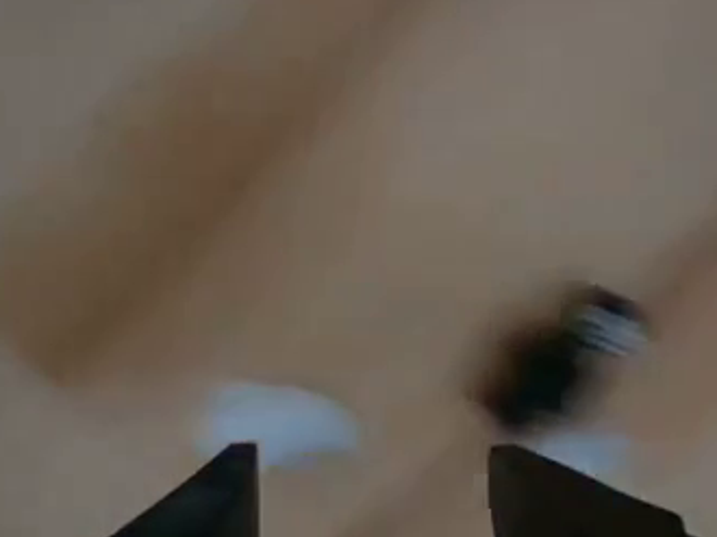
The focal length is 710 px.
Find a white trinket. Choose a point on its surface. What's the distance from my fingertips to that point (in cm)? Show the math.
Where the fingertips would meet: at (388, 472), depth ≈ 11.0 cm
White trinket: at (274, 420), depth ≈ 13.7 cm
Forward = object depth - fingertip depth = 13.7 - 11.0 = 2.7 cm
Right of the fingertips ≈ -1.9 cm
Down from the fingertips ≈ -0.5 cm
Straight-line distance = √(forward² + right² + down²) = √(2.7² + (-1.9)² + (-0.5)²) = 3.3 cm
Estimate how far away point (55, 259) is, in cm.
12.2
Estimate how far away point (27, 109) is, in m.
0.114
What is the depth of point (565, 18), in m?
0.125
